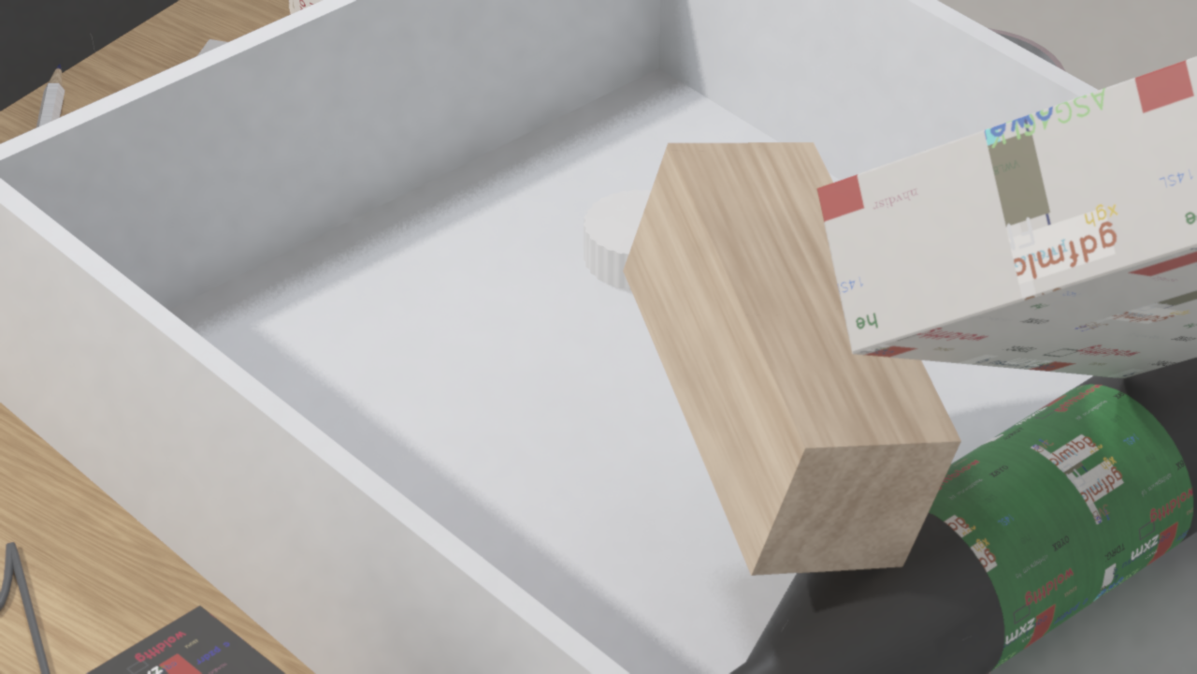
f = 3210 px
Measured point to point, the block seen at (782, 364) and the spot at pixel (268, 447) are 0.20 m apart.
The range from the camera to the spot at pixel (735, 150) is 1.25 m.
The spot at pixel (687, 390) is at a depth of 1.23 m.
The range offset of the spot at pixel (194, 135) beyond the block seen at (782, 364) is 0.24 m.
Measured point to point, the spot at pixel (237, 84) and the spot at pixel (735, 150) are 0.27 m apart.
